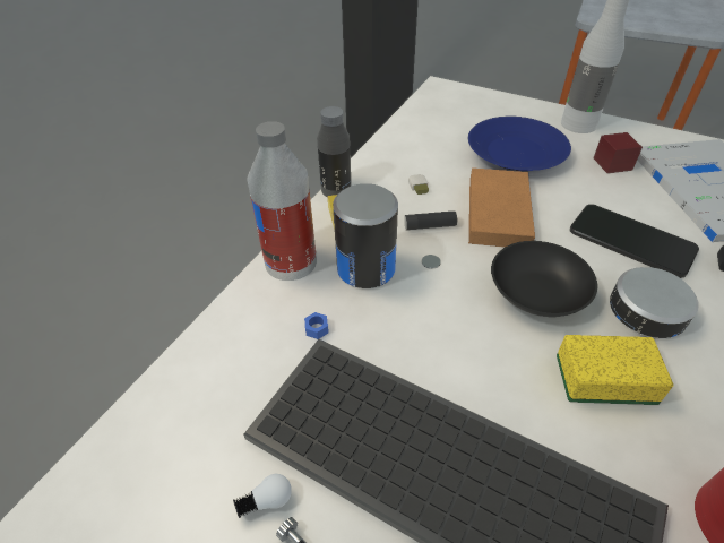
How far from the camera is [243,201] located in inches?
68.95

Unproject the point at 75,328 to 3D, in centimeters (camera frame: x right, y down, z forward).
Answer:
(-76.5, 15.2, 137.9)

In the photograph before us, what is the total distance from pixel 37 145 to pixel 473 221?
6.519 feet

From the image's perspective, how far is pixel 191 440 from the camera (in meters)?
0.50

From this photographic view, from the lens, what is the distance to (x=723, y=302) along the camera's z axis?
61.4 centimetres

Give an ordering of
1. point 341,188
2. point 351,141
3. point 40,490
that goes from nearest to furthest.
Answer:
1. point 40,490
2. point 341,188
3. point 351,141

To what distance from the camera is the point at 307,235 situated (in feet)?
2.02

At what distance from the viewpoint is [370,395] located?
1.687 ft

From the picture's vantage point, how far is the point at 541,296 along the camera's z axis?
619 mm

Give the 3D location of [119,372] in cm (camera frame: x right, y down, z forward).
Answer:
(-60.1, 25.1, 128.0)

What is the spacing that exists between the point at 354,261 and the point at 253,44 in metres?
2.43

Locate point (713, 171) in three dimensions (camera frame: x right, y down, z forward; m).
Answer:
(0.528, -0.150, 0.777)

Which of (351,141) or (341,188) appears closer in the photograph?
(341,188)

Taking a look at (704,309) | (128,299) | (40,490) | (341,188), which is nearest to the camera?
(40,490)

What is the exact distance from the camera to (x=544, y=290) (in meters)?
0.63

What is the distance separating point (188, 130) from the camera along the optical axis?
2.08 m

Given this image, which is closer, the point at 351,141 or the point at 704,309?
the point at 704,309

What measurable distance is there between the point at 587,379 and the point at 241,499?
1.124 ft

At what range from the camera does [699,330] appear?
1.921 feet

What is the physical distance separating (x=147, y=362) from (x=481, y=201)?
0.97 meters

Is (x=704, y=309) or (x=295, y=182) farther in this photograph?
(x=704, y=309)

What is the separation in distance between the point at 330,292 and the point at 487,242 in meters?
0.22

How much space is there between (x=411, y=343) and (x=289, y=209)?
20.1cm
